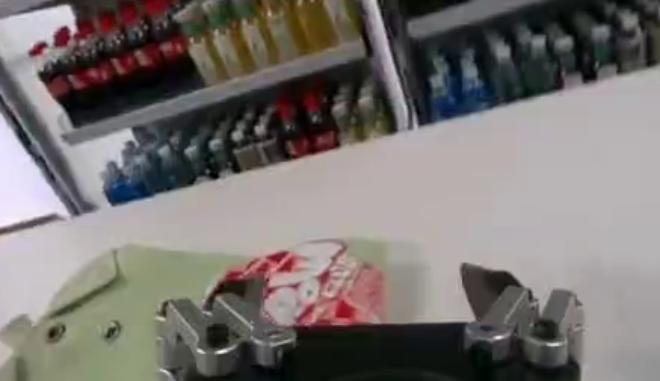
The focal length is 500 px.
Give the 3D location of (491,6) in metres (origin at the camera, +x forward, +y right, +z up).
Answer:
(1.068, 0.355, 0.402)

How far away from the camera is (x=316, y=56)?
118.0 cm

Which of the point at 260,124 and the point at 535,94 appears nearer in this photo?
the point at 535,94

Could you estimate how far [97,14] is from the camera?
4.830 feet

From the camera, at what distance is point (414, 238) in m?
0.361

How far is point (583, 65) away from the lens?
1.133m

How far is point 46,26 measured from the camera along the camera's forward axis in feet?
6.330

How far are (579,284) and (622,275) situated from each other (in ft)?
0.077

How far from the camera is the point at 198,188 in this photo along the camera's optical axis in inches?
22.96

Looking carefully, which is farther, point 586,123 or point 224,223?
point 224,223

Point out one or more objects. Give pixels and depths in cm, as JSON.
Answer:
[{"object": "shirt", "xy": [89, 342], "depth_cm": 36.6}]

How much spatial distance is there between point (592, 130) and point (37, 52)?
1.391m

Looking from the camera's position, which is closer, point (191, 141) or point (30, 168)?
point (191, 141)

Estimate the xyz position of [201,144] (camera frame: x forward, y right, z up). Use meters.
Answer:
(1.400, -0.353, 0.128)

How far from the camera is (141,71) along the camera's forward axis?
128.9 cm

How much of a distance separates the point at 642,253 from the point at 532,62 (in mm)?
955

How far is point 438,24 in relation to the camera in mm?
1102

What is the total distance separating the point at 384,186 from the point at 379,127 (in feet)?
2.757
